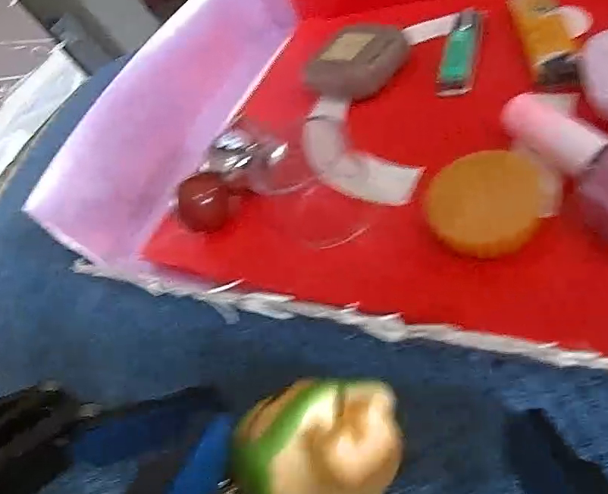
Prompt: Which is nearer to the camera, would you say: the surface at (387,198) or the toy at (324,460)?
Response: The nearer one is the toy at (324,460).

Prompt: camera to the surface at (544,148) distance pls
Response: Maybe 13.8 cm.

Prompt: What depth would a depth sensor at the camera report for the surface at (431,195)?
Response: Close to 14.7 cm.

Prompt: Which is closer to the camera if you compare the surface at (175,326) and the surface at (475,416)?
Response: Closer: the surface at (475,416)

Prompt: The surface at (30,356) vs the surface at (5,68), which is nearer the lens?
Response: It looks like the surface at (30,356) is nearer.

Prompt: Not the pixel distance, the real one: how far is the toy at (324,460) from the surface at (5,68)?
Response: 83.8 cm or so.

Prompt: For the log: distance between the surface at (30,356) and the surface at (387,198)?
Response: roughly 25.0 cm

